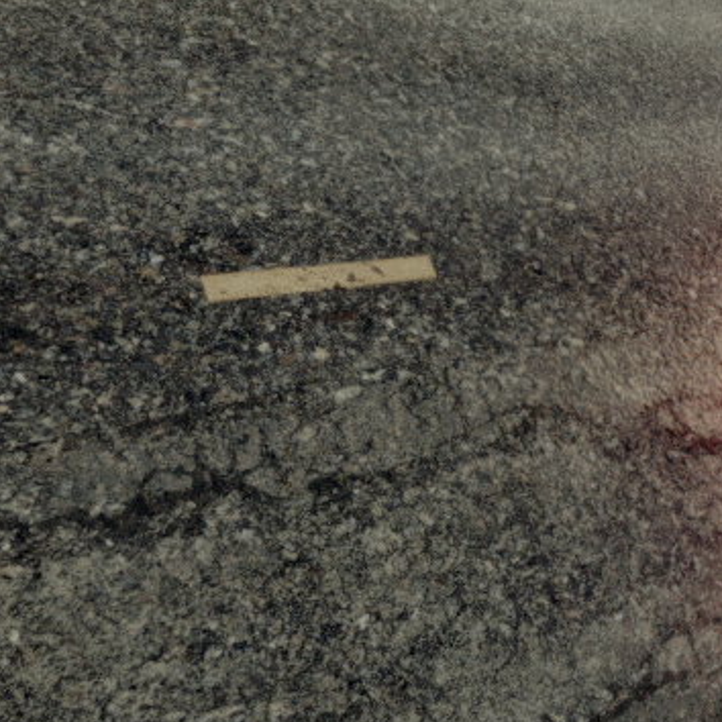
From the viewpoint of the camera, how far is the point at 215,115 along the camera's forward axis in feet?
15.3

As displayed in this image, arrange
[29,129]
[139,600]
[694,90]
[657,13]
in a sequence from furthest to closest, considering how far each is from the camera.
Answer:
[657,13]
[694,90]
[29,129]
[139,600]

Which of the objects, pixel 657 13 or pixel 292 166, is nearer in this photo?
pixel 292 166

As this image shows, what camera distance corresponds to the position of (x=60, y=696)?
275cm

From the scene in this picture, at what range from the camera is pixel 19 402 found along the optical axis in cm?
334

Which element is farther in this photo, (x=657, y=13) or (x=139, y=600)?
(x=657, y=13)

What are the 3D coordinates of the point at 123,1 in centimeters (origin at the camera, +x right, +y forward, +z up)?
(-148, 497, 226)

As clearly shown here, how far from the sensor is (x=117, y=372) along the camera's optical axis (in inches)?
140

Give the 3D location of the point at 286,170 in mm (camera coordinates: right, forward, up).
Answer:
(-439, 4601, 1183)

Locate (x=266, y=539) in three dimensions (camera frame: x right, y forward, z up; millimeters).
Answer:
(-470, 3306, -918)

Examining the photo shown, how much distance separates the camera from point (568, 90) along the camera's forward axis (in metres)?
6.16

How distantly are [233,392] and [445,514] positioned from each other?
4.44 ft

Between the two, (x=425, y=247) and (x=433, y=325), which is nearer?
(x=433, y=325)

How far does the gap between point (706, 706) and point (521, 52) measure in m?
5.60

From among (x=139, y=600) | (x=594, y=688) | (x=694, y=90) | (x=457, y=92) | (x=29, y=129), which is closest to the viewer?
(x=139, y=600)

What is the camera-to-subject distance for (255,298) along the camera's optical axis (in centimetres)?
401

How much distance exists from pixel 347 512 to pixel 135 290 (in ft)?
5.39

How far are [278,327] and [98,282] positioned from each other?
0.93m

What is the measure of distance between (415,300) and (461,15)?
325cm

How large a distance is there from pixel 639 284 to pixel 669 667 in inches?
117

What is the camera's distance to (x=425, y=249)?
182 inches

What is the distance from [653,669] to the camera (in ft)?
11.7

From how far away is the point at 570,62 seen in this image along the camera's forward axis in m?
6.43
